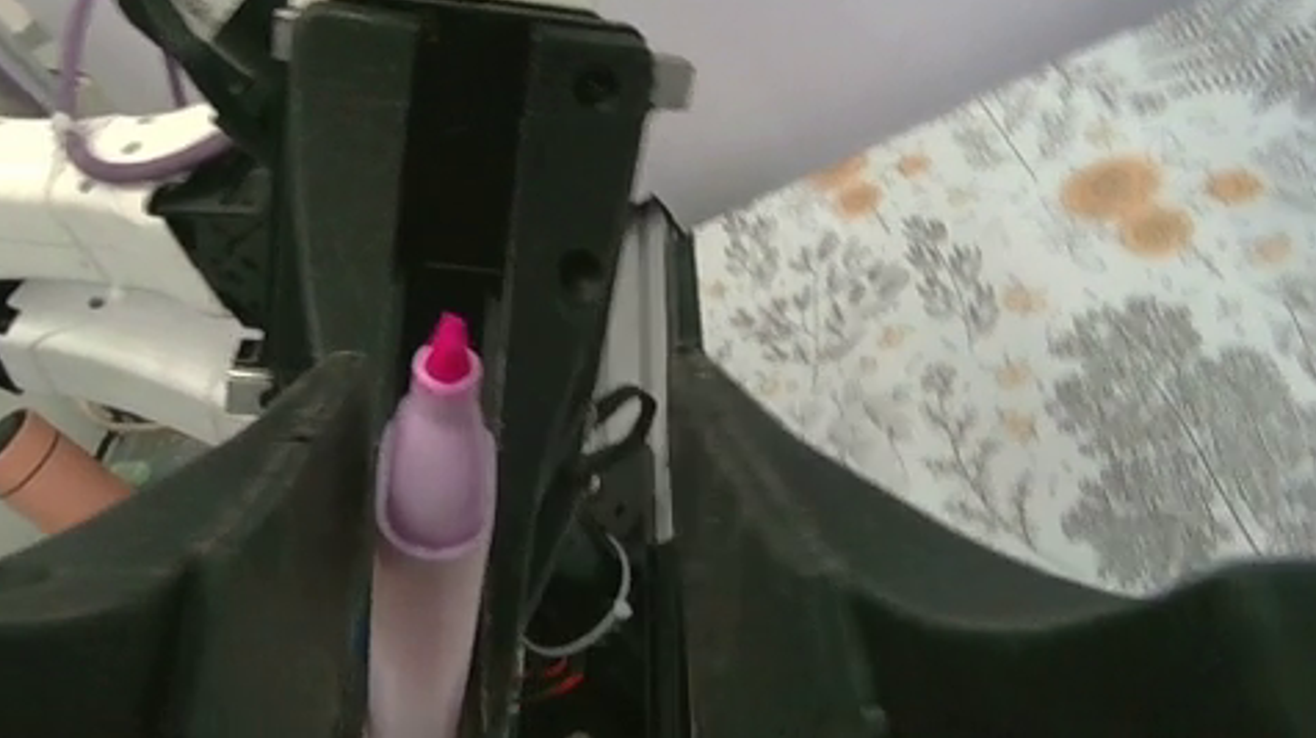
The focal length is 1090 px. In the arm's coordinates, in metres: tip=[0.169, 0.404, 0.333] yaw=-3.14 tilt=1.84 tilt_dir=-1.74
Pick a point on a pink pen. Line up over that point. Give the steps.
Pink pen: at (438, 451)
Going straight down, the gripper lands: below the image
Error right in the image ~ -0.002 m
Error up in the image ~ -0.027 m (as if seen from straight overhead; perspective puts the point's pixel above the landing spot)
Image right, in the arm's axes = (cos(yaw), sin(yaw)) = (cos(-3.14), sin(-3.14)) = (-1.000, -0.002)
Image up, in the arm's axes = (-sin(yaw), cos(yaw)) = (0.002, -1.000)
Move = error right * image right + error up * image up = -0.002 * (-1.000, -0.002) + (-0.027) * (0.002, -1.000) = (0.002, 0.027) m
New position = tip + move = (0.169, 0.404) + (0.002, 0.027) = (0.171, 0.431) m
Distance to move = sqrt(0.002**2 + 0.027**2) = 0.027 m
Lined up to begin with (within 0.02 m)? 0.027 >= 0.02, so no
